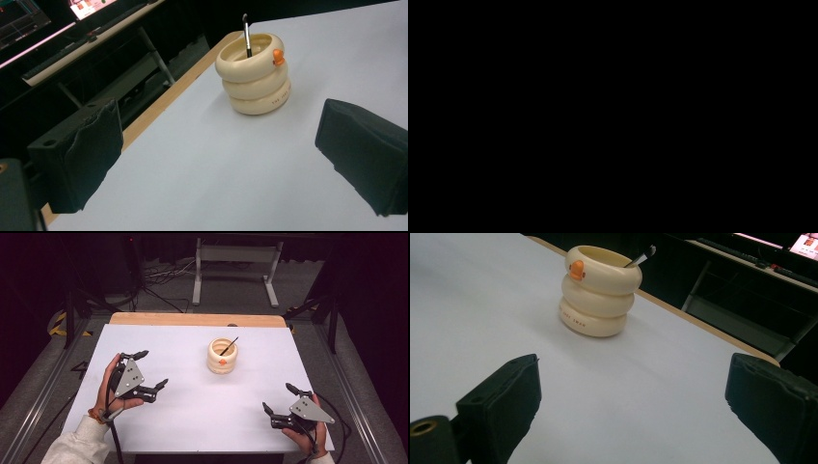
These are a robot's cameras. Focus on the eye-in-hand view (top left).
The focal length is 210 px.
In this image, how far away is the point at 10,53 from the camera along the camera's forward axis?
1.22 m

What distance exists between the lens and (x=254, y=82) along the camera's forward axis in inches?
11.65

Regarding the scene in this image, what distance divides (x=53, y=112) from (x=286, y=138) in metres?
1.58

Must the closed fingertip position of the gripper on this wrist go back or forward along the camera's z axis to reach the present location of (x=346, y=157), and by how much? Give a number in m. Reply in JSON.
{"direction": "back", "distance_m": 0.035}

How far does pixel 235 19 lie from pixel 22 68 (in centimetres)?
134.0

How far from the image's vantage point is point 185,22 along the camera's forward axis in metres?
2.60

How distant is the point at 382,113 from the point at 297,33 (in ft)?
0.99

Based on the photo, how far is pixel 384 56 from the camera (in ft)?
1.07

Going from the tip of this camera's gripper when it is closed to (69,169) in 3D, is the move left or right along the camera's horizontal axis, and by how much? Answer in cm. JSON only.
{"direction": "left", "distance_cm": 5.1}

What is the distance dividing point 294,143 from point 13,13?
1.65 m

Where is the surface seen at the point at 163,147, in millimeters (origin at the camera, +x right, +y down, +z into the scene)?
(-74, 58, 378)

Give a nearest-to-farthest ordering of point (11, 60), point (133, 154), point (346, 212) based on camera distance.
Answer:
point (346, 212) < point (133, 154) < point (11, 60)

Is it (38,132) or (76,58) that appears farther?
(38,132)

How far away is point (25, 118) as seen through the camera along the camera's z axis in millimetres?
1291

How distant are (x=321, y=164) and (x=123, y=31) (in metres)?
1.16

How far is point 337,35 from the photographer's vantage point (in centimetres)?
42.0

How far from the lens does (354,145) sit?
7.2 cm

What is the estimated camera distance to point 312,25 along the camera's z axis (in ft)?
1.61

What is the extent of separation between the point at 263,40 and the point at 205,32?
1404mm

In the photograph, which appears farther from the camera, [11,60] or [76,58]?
[11,60]

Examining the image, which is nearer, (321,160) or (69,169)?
(69,169)

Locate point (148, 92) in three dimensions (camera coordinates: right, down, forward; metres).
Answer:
(-0.577, -0.238, 2.176)

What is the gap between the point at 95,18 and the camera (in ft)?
4.88

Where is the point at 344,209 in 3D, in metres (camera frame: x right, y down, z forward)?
(0.136, 0.091, 0.200)

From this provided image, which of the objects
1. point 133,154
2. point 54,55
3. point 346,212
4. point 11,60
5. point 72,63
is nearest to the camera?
point 346,212

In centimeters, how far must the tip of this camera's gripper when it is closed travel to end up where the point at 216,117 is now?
27.0

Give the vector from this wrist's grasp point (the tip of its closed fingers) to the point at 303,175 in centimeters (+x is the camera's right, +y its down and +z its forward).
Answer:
(10.5, 6.7, 12.9)
